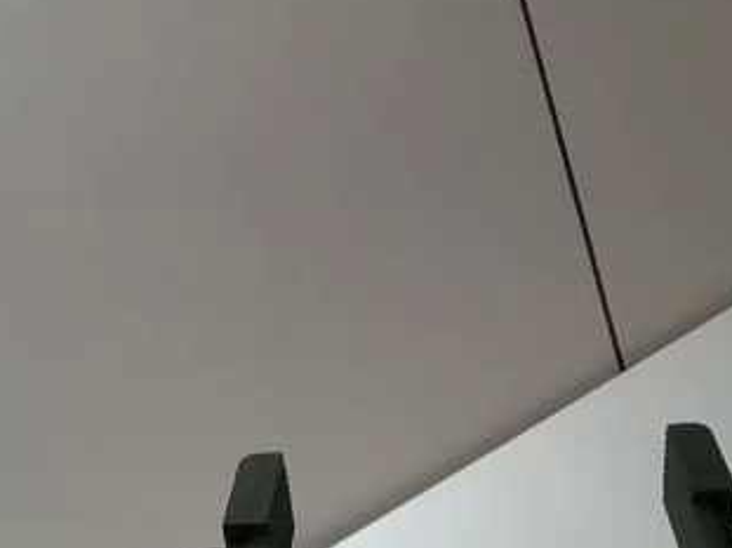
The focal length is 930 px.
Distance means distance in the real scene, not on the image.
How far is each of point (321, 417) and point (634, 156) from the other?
24.9 cm

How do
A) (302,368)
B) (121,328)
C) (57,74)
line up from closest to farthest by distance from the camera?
1. (57,74)
2. (121,328)
3. (302,368)

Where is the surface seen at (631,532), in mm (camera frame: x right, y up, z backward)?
(135, -131, -479)

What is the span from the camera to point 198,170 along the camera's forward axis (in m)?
0.47

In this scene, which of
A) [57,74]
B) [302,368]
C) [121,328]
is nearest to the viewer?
[57,74]

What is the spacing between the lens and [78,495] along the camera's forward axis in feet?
1.60

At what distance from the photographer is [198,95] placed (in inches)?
18.13

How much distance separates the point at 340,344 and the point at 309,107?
0.436 ft

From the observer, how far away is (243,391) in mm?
509

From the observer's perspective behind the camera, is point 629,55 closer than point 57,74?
No

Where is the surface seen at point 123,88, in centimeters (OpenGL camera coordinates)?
(-11.5, 8.9, -44.6)

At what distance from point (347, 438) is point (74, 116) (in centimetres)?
23.1

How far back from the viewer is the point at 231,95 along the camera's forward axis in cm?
46.6

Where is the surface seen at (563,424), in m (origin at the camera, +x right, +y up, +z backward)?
(0.120, -0.091, -0.570)

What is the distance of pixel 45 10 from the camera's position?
42.5cm

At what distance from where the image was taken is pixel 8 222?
442 mm

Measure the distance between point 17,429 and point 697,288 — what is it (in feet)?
1.38

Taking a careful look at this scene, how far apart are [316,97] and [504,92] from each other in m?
0.11

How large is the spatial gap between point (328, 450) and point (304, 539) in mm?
52

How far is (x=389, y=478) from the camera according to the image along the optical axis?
21.96 inches

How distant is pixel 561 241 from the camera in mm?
565

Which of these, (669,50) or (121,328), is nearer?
(121,328)
